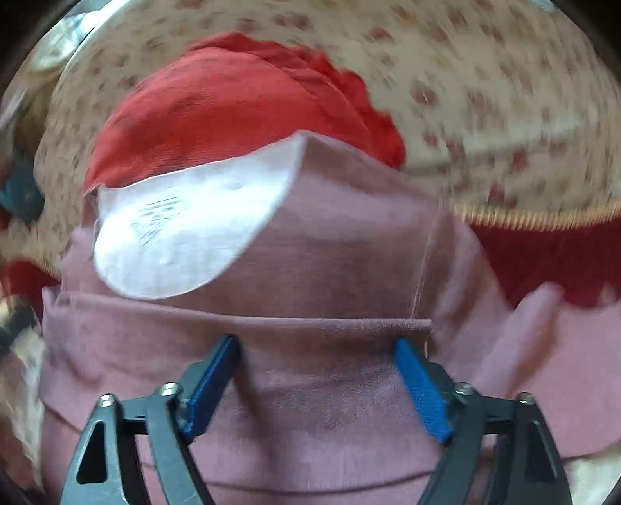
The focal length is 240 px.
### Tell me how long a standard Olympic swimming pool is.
A standard Olympic swimming pool is 50 metres long.

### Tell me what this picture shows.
A gripper with two blue-padded jaws is over a folded mauve garment with a white patch, with a bright red ruffled fabric item and a beige floral cloth behind it.

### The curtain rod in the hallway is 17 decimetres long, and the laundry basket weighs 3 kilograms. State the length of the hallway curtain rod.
The hallway curtain rod is 17 decimetres long.

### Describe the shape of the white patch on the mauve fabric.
The white patch is roughly a half-oval, with a rounded lower edge.

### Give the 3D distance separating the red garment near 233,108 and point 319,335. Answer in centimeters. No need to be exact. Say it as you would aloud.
Fourteen centimetres

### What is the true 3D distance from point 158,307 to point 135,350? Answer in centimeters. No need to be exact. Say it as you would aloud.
Four centimetres

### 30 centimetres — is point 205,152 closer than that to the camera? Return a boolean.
True

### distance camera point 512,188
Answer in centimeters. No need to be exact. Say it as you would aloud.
Eighteen centimetres

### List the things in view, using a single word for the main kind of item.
Clothes

